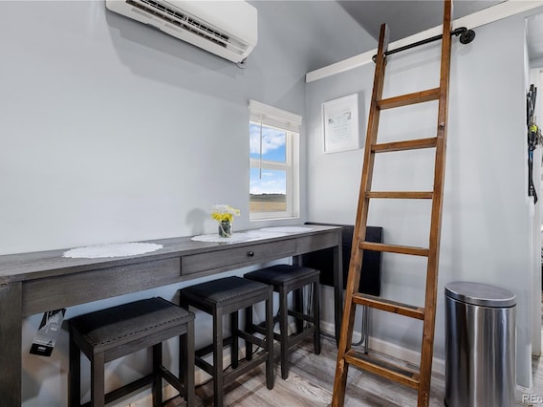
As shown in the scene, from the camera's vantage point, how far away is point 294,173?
2667 millimetres

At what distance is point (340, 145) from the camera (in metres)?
2.45

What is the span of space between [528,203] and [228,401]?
2109mm

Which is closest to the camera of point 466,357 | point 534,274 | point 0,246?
point 0,246

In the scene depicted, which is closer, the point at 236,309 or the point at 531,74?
the point at 236,309

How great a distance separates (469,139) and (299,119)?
1327 millimetres

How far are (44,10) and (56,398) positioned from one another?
1772 millimetres

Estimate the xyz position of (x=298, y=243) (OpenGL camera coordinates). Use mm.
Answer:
(184, -266, -1920)

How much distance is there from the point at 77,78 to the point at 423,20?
3.24 meters

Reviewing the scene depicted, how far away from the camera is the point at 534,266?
6.57ft

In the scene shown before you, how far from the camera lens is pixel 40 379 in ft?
4.29

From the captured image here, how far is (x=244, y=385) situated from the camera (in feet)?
5.94

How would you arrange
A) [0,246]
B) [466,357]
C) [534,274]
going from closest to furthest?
[0,246] → [466,357] → [534,274]

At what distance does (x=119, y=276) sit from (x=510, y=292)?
196 centimetres

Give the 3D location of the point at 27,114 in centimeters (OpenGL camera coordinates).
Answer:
(-107, 39, -128)

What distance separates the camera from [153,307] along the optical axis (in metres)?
1.44

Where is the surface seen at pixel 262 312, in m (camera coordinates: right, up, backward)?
(-0.07, -0.88, -2.31)

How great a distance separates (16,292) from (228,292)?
0.94 m

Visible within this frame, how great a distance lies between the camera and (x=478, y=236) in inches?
70.2

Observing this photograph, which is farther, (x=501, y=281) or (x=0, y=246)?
(x=501, y=281)

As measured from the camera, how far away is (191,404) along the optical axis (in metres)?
1.36

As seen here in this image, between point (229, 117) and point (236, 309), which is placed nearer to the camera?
point (236, 309)

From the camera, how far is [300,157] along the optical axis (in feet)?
8.72
